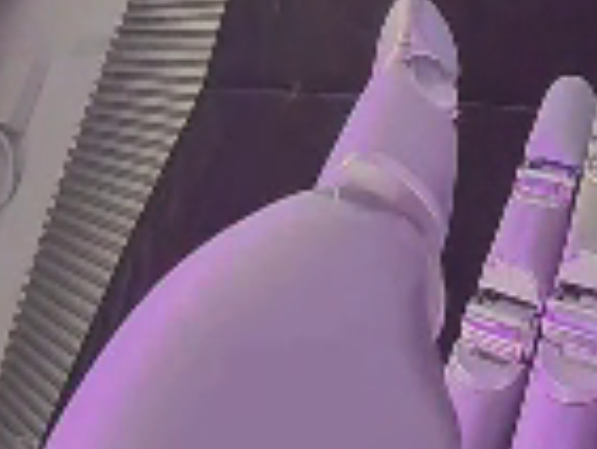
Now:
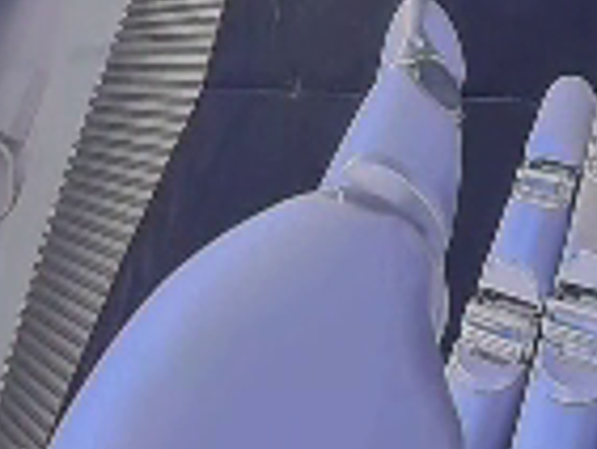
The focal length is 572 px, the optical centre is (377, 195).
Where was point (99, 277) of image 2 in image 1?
[98, 268]
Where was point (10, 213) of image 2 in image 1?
[9, 203]
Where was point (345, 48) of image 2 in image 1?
[344, 50]
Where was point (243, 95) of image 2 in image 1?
[243, 93]
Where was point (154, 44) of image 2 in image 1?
[155, 39]
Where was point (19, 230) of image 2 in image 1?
[17, 220]
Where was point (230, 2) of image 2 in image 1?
[232, 0]
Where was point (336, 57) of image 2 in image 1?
[336, 58]
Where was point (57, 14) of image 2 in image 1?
[58, 7]
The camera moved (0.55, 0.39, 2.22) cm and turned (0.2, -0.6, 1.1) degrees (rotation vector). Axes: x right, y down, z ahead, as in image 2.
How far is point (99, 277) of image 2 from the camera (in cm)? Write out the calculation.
In image 1: (98, 268)
Lens distortion: too large to triangulate
Depth ≈ 121.5 cm
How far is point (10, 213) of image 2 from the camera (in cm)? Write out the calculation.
In image 1: (9, 203)
Lens distortion: too large to triangulate
Depth ≈ 154.4 cm
